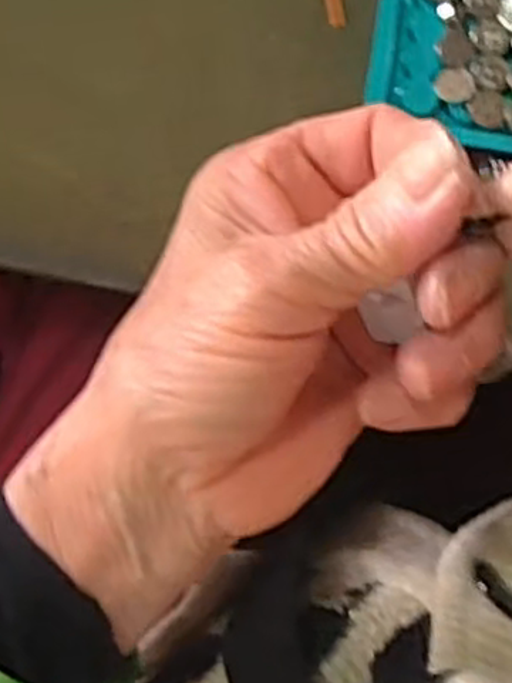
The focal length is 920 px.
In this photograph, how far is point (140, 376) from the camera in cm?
21.3

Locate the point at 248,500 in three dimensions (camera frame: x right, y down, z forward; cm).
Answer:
(-0.3, 3.7, 22.8)

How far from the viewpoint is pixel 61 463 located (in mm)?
233

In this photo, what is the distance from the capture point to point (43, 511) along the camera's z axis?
0.237 m

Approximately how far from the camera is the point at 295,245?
8.11 inches

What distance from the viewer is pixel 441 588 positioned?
319mm

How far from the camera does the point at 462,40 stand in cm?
28.6

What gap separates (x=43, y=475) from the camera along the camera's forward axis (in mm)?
236

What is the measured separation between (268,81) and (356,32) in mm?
34

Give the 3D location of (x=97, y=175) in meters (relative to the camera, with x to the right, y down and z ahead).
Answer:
(-0.052, -0.055, 0.295)

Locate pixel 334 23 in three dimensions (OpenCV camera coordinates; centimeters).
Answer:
(2.6, -10.5, 29.8)

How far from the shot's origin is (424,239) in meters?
0.201

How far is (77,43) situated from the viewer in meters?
0.292
